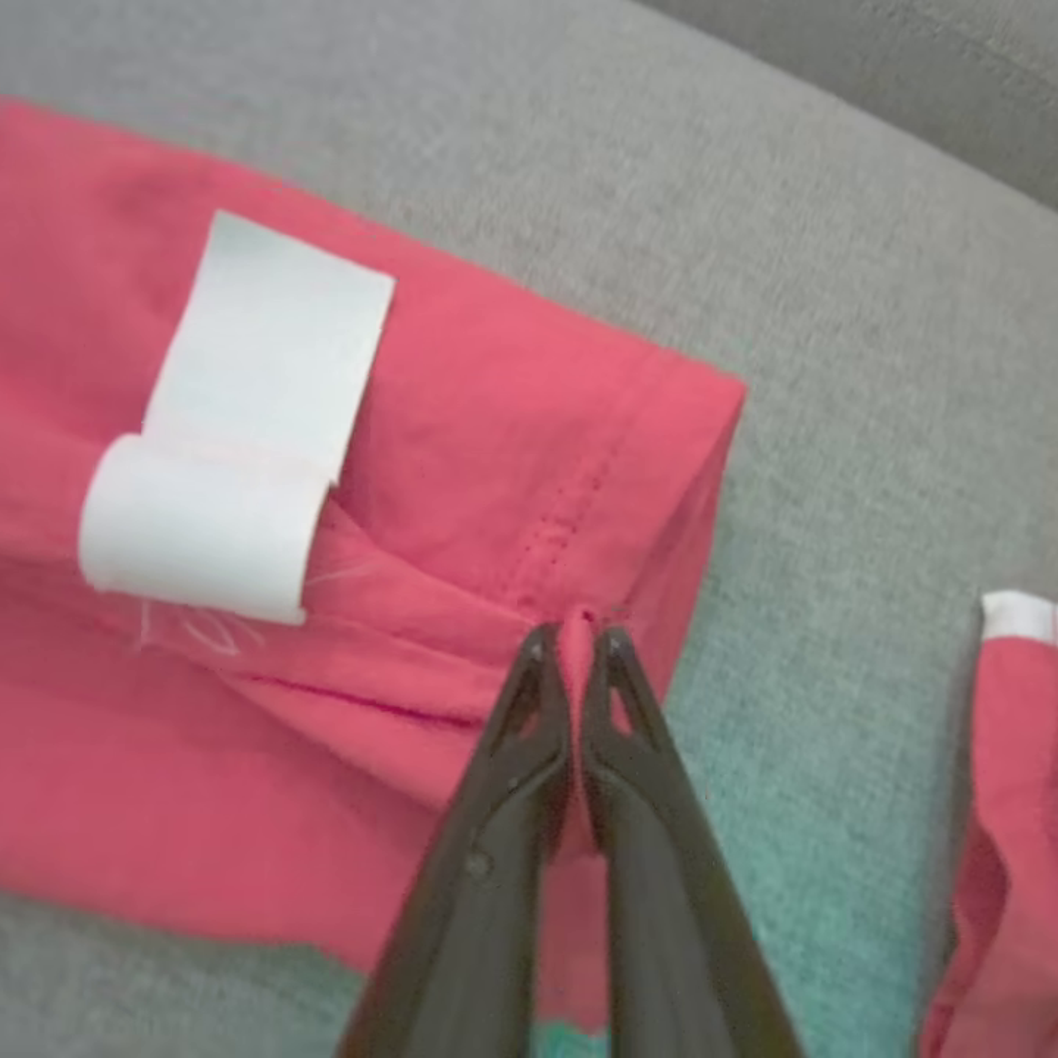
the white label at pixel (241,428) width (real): 2.7cm
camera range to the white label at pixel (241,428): 10.1cm
